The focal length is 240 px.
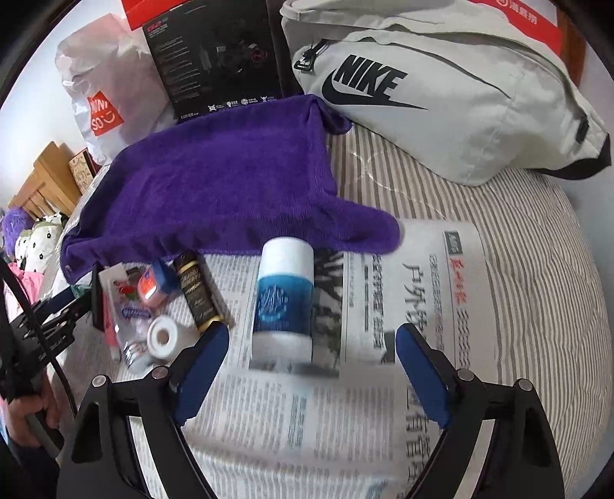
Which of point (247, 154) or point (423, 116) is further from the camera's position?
point (247, 154)

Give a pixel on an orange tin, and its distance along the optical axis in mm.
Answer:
(154, 284), 158 mm

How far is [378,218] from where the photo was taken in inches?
6.16

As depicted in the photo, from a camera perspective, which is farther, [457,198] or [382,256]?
[457,198]

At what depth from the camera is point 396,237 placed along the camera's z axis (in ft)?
0.539

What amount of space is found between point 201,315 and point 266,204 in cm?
11.1

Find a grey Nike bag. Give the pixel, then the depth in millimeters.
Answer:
[441, 92], 142 millimeters

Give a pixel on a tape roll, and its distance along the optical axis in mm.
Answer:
[163, 338], 129 mm

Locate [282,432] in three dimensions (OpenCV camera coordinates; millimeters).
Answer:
(-18, 106, 117)

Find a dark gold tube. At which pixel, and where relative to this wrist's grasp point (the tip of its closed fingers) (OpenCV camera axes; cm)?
(198, 296), offset (-8.7, -1.0, 3.2)

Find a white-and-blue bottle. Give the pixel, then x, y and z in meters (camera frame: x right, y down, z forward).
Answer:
(284, 296), at (-0.015, 0.019, 0.131)

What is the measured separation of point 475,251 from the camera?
0.506 ft

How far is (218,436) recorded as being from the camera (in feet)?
0.376

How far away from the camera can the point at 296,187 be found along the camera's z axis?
211 millimetres

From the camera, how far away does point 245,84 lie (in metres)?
0.286

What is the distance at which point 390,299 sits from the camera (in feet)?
0.507

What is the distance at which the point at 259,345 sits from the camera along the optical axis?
0.399ft

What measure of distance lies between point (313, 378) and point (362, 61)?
0.297 meters

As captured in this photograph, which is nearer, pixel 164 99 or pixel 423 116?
pixel 423 116

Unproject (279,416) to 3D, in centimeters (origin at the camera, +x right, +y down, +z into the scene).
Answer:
(-2.0, 9.7, 12.4)

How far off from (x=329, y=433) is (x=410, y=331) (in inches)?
3.21

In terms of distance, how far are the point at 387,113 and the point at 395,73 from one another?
4.8cm
